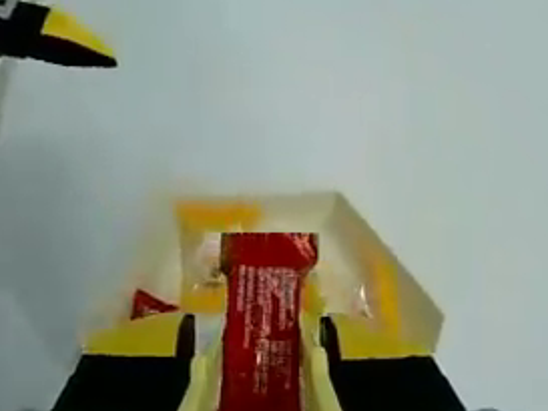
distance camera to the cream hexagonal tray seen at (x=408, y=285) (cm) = 26.7
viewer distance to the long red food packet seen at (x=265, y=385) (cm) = 12.4
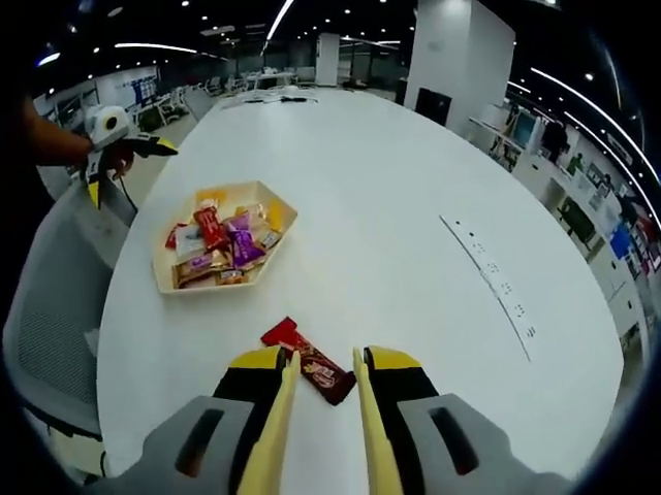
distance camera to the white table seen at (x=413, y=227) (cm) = 32.6
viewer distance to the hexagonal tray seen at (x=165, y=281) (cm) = 21.2
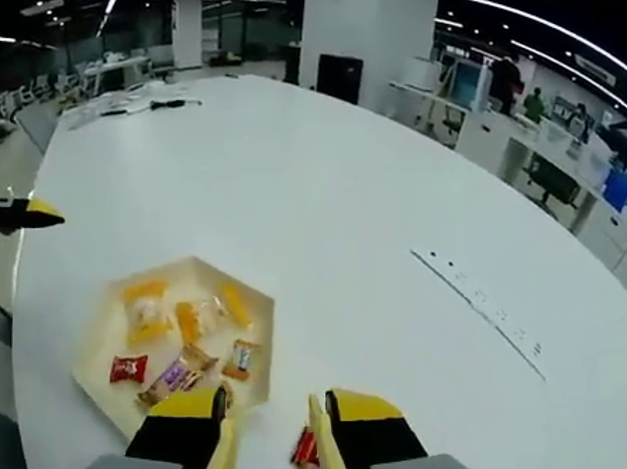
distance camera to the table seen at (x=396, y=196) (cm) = 58.9
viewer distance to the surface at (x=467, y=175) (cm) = 77.4
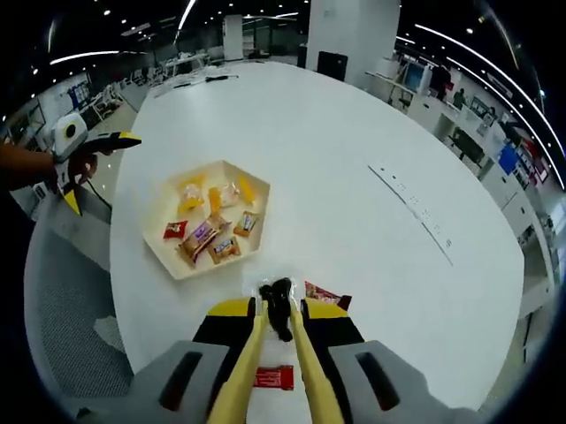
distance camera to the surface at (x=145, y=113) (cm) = 61.4
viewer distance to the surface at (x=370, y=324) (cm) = 20.1
